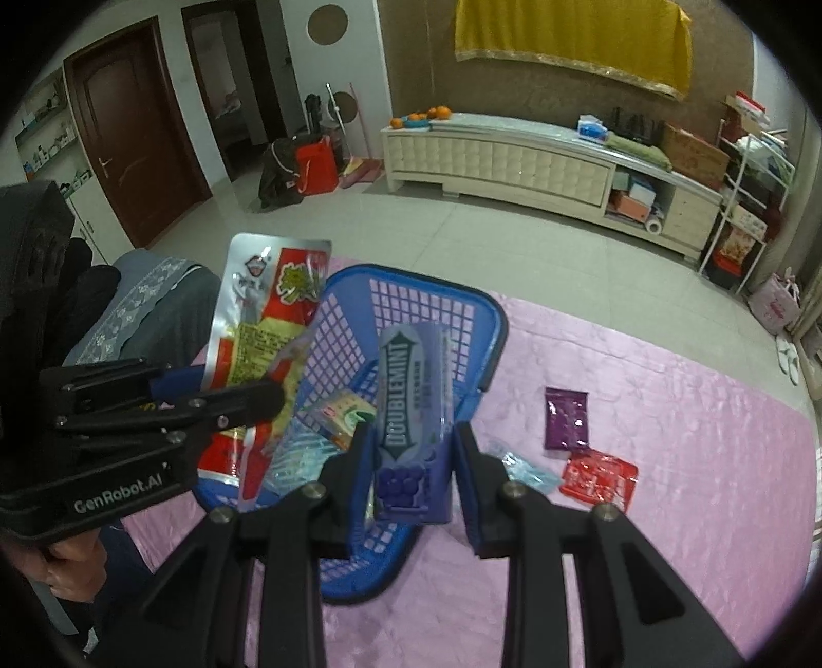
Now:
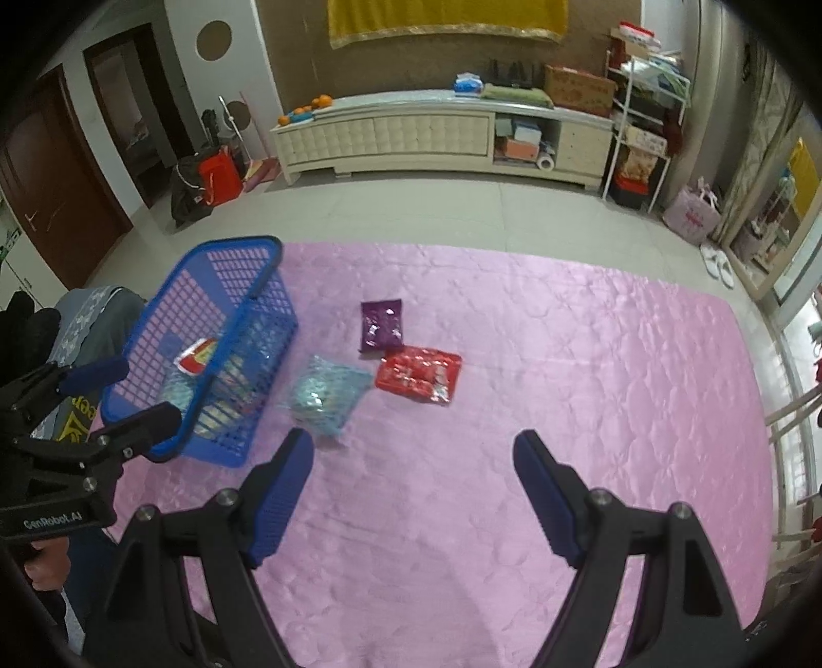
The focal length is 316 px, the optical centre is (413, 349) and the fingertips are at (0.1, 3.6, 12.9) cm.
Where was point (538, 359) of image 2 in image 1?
[690, 476]
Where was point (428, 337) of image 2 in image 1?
[608, 440]
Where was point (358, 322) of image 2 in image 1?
[541, 410]
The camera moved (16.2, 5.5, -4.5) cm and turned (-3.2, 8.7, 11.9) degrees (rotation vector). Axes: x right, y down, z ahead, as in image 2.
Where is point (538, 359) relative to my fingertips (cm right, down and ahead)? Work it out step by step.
Match in image 1: (690, 476)
Lens distortion: too large to triangulate
Depth by eye ≈ 32.8 cm
Right of the camera ≈ 13.8 cm
Down from the camera ≈ 1.1 cm
Offset = (right, down, depth) − fingertips = (13.8, 1.1, 32.8) − (0.1, 3.6, 12.9) = (13.7, -2.5, 19.9) cm
If I closed now, would that point be between the fingertips? no
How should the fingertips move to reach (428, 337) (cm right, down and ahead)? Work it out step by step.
Match in image 1: (608, 440)
Lens distortion: too large to triangulate
Depth by eye ≈ 35.9 cm
Right of the camera = (x − centre x) × depth ÷ focal length = (428 − 413) × 35.9 ÷ 316 = 1.7 cm
Down from the camera = (y − centre y) × depth ÷ focal length = (337 − 349) × 35.9 ÷ 316 = -1.4 cm
Offset = (right, down, depth) − fingertips = (1.7, -1.4, 35.9) − (0.1, 3.6, 12.9) = (1.6, -5.0, 23.0) cm
If I closed now, would that point be between the fingertips? no
